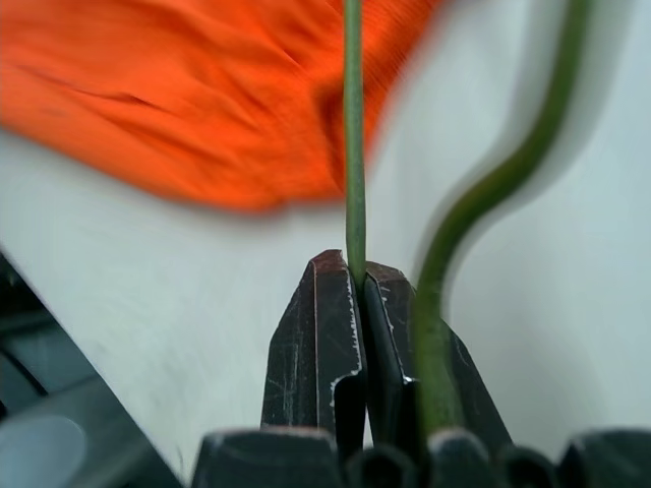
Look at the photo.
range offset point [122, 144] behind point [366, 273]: 0.125 m
